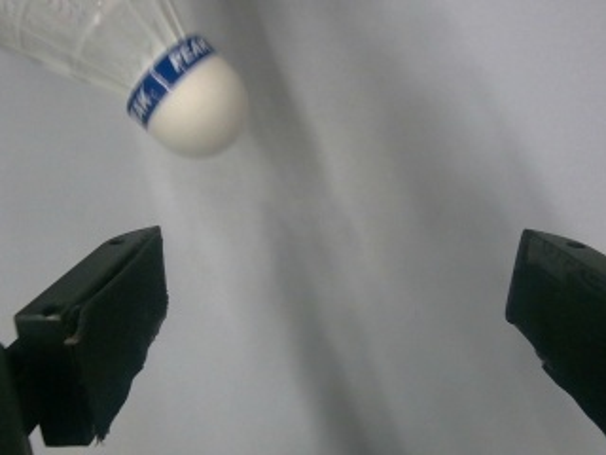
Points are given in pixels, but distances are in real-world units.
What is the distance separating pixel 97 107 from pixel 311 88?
101 mm

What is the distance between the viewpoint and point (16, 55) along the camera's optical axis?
0.647ft

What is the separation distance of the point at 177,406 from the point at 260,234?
77 mm

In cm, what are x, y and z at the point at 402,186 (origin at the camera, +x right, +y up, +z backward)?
(4.3, 1.8, -17.9)

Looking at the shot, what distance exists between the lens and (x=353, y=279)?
17.1cm

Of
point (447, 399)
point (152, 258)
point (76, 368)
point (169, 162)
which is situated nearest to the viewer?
point (76, 368)

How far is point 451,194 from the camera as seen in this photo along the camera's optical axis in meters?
0.18

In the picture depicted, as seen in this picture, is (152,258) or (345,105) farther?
(345,105)

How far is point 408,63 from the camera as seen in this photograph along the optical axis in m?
0.19

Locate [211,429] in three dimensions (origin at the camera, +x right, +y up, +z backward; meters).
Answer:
(-0.036, -0.080, -0.161)

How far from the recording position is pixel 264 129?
186 millimetres

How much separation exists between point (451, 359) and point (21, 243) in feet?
0.62

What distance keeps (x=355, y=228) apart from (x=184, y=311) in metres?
0.08

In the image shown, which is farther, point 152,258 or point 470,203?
point 470,203

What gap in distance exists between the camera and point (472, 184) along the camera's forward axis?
178 mm

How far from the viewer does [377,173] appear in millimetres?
180

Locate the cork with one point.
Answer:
[190,97]

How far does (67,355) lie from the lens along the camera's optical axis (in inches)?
2.35
